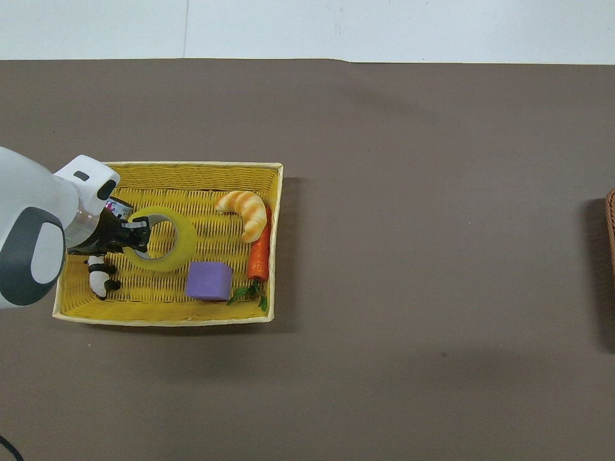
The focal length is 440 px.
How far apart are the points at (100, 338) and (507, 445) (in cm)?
79.8
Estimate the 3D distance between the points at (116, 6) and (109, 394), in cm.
80.4
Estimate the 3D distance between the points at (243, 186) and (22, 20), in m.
0.624
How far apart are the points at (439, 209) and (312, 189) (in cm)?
26.0
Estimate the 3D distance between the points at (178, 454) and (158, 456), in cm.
3.5
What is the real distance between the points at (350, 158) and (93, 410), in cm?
68.3
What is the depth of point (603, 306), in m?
0.861
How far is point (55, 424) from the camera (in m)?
0.817
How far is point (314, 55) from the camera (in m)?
0.931
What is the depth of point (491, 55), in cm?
93.9
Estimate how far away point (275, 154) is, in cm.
89.8
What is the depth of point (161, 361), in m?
0.825
